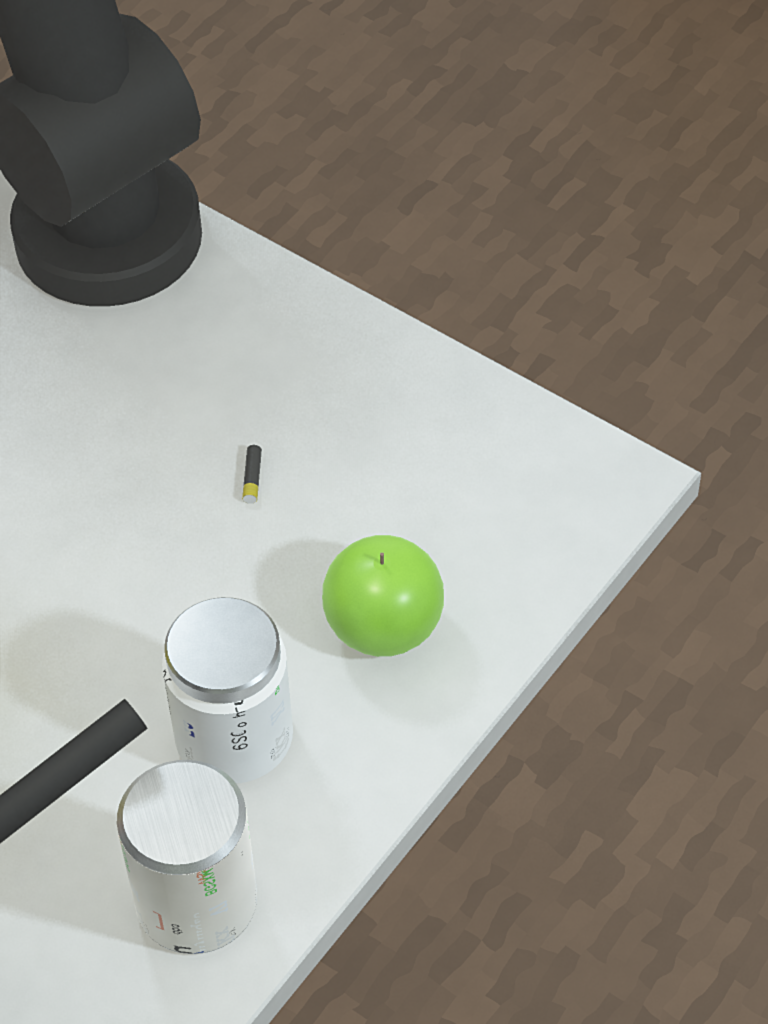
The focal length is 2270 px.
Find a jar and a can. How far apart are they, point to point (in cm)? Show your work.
Jar: pixel (228, 687), depth ≈ 134.0 cm
Can: pixel (188, 855), depth ≈ 127.3 cm
Offset across the image ≈ 9.1 cm
Depth offset = 134.0 − 127.3 = 6.7 cm
Straight-line distance = √(offset across the image² + depth offset²) = √(9.1² + 6.7²) = 11.3 cm
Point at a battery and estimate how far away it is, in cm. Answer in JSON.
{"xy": [252, 474], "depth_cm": 155.9}
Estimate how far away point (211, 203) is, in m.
2.561
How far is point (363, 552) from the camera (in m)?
1.444
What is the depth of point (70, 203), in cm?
156.6
